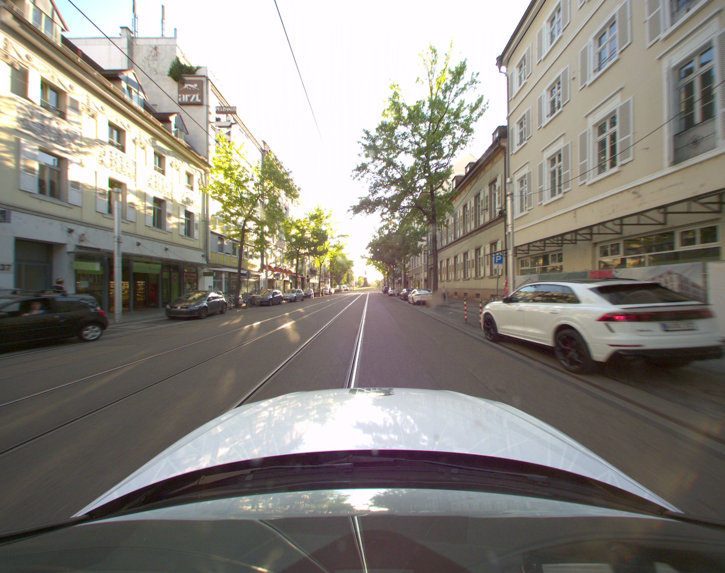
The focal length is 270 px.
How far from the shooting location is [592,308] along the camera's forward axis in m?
4.61

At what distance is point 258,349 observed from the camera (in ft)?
21.7

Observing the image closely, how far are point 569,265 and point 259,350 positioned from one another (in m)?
13.3

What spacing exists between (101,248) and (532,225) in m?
23.0

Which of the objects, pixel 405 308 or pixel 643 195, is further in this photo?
pixel 405 308

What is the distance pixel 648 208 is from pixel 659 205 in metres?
2.39

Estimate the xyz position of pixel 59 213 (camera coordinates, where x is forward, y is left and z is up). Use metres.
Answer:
(12.13, 13.80, 3.13)

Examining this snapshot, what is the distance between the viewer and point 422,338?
26.1 ft

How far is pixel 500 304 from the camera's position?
24.5 feet

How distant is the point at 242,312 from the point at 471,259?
19.0 meters

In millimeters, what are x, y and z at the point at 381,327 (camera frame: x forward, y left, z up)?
(10003, -518, -1547)

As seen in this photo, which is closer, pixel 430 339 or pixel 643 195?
pixel 430 339

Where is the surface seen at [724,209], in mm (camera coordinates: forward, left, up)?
(6901, -9087, 1877)

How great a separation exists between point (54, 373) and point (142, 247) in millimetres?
14608

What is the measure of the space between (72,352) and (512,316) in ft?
35.5

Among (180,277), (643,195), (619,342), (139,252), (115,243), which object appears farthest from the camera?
(180,277)

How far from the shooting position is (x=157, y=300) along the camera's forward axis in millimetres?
18267

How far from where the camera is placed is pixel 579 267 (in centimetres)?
1168

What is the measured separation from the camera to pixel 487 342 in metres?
7.68

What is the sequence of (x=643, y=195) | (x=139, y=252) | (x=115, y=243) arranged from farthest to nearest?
(x=139, y=252)
(x=115, y=243)
(x=643, y=195)

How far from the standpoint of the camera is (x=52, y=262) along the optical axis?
40.8 ft

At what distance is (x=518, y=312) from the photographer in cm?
653
